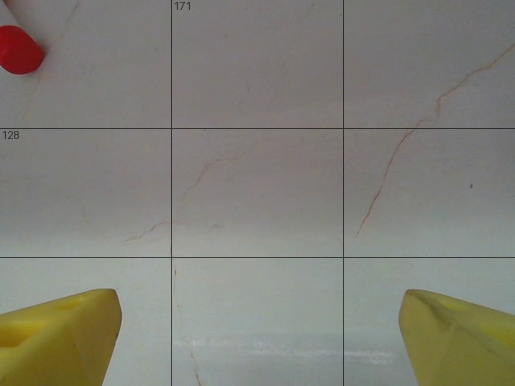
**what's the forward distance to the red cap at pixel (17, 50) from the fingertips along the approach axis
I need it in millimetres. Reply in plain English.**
Along where the gripper points, the separation between its tips and the red cap at pixel (17, 50) is 179 millimetres.

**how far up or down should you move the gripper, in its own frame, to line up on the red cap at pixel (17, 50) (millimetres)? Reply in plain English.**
Relative to where the jaws point in the wrist view, the red cap at pixel (17, 50) is 63 millimetres up.

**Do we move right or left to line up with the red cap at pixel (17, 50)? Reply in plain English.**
To bring the tool in line with the red cap at pixel (17, 50), nudge it left.

